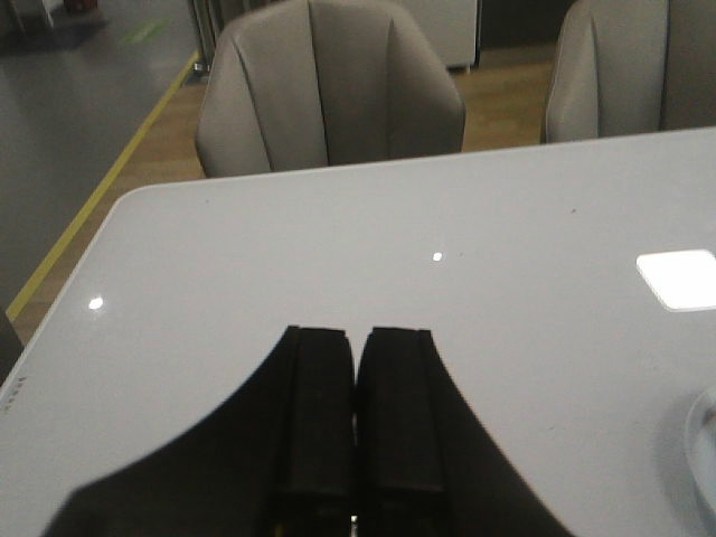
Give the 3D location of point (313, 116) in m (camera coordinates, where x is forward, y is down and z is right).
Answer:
(1.077, -0.249, -0.089)

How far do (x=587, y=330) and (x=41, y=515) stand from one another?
1.584 feet

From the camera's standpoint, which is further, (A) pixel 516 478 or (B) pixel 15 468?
(B) pixel 15 468

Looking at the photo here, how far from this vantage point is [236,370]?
1.701ft

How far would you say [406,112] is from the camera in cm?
102.4

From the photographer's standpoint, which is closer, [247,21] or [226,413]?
[226,413]

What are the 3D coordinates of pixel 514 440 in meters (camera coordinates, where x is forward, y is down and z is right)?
(0.433, 0.154, 0.122)

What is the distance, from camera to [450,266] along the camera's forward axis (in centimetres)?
61.7

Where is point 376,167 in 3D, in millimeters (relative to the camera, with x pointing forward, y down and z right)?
(821, -115, 26)

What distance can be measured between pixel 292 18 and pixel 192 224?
50.0cm

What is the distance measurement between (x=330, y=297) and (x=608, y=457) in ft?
0.979

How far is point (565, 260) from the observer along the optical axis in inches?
24.01

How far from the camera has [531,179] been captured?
2.469 ft

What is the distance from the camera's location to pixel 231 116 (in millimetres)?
976

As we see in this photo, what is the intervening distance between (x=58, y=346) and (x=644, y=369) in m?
0.561

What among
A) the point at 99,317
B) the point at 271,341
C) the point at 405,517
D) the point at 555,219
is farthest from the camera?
the point at 555,219

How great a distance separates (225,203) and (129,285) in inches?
7.46

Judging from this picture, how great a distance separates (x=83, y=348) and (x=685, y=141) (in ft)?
2.711

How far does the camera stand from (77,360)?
1.794 ft

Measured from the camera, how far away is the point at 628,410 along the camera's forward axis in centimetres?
44.7

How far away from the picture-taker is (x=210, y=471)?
0.071 meters

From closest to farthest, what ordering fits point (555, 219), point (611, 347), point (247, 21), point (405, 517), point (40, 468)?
point (405, 517), point (40, 468), point (611, 347), point (555, 219), point (247, 21)

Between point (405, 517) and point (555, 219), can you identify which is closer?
point (405, 517)
